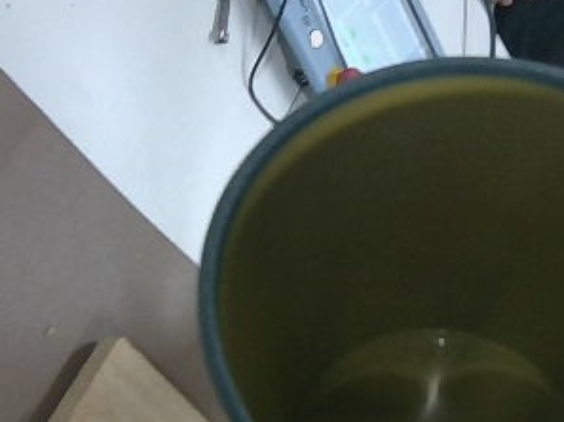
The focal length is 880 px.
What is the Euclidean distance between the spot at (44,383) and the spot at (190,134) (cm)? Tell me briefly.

About 29.4 cm apart.

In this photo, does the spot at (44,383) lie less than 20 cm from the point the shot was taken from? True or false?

False

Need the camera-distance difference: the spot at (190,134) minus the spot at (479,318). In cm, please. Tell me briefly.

About 51.1 cm.

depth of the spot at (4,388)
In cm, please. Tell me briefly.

42.5 cm or so.

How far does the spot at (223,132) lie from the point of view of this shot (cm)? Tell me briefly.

That's 72.3 cm.

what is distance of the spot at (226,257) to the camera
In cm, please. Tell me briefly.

It's about 12.3 cm away.

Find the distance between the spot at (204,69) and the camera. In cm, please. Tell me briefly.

Depth: 71.8 cm.

